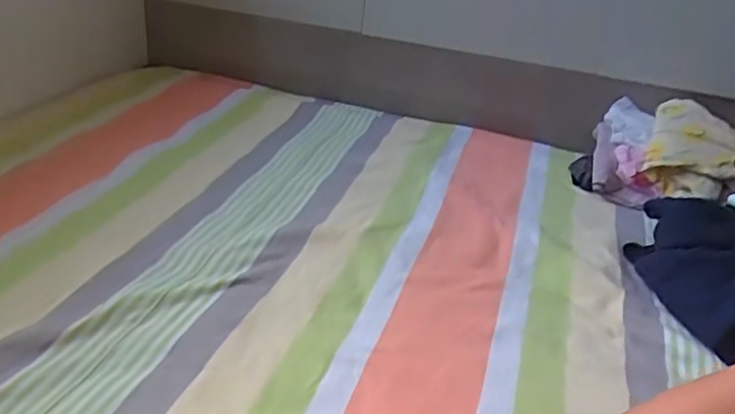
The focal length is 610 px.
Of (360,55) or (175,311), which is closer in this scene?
(175,311)

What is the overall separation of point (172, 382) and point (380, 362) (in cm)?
20.1

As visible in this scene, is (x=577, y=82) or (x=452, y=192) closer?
(x=452, y=192)

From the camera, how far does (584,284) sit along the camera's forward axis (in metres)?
0.769

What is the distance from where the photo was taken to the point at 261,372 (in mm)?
579

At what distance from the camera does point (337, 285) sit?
2.334ft

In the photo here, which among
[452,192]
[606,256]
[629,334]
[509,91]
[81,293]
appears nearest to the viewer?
[81,293]

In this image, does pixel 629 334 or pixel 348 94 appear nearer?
pixel 629 334

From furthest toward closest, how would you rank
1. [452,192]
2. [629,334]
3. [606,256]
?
[452,192] > [606,256] > [629,334]

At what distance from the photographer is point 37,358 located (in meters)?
0.545

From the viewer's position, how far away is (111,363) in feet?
1.827

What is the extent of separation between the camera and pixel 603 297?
0.747 m

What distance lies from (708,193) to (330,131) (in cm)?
62.8

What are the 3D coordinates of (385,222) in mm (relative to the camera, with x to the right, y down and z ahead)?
(26, 22, 855)

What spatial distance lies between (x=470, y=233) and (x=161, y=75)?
2.560ft

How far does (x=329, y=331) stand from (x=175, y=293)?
0.173 meters

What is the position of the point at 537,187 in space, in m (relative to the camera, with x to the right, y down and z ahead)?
(0.280, -0.032, 1.012)

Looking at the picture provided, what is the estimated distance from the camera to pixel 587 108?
1.193m

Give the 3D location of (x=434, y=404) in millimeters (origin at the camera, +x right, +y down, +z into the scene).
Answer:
(63, 186, 570)

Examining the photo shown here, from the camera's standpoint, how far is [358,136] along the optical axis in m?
1.099

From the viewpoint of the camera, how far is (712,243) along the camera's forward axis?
764 millimetres

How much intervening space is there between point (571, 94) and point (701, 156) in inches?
11.68

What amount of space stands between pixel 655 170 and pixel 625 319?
1.137ft
